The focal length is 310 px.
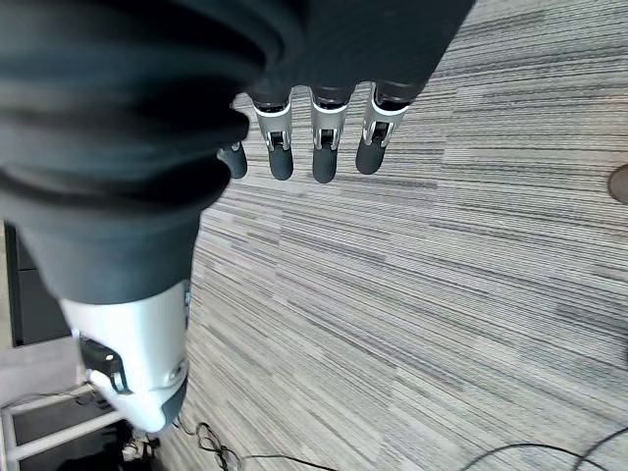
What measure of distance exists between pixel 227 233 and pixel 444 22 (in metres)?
1.20

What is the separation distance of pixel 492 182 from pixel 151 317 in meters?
0.64

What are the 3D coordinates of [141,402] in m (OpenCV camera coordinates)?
(-0.042, 0.041, 0.083)

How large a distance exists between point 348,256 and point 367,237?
2.96 inches

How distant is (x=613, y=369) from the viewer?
460mm

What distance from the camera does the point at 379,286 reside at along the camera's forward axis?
0.75 meters

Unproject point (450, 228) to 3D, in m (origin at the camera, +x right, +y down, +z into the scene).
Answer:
(0.305, -0.043, 0.620)

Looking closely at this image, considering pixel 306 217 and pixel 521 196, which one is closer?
pixel 521 196

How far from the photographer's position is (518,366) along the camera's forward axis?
21.70 inches

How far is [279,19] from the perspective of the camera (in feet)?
0.21

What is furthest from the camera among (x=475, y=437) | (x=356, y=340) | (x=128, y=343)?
(x=356, y=340)

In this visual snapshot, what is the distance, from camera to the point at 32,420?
69.65 inches

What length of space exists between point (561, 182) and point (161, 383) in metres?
0.63

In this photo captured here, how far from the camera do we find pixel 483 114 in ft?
1.85

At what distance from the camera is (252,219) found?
109.6 centimetres

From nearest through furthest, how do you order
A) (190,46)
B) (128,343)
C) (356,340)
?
(190,46)
(128,343)
(356,340)

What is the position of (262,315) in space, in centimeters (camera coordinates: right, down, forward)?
(-12.7, 23.2, 108.8)

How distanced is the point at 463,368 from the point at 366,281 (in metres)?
0.27

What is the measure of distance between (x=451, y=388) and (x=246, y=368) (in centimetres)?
76.0

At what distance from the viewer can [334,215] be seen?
83.3 cm

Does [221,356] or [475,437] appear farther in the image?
[221,356]

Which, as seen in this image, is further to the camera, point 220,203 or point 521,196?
point 220,203

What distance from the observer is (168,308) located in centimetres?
7.8
